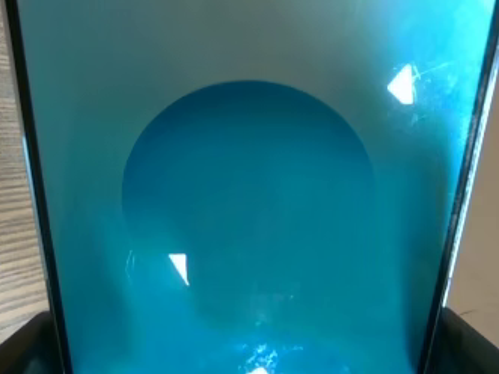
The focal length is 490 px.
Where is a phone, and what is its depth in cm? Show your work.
Position in the image: (254, 32)
Endpoints: (27, 162), (474, 162)
Size in pixels = 474 - 27 = 447 px
Physical size: about 7.0 cm
Depth = focal length * physical size / size in pixels = 490 * 7.0 / 447 = 7.7 cm
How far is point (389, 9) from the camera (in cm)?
7.0
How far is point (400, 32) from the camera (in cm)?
7.0
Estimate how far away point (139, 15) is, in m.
0.070
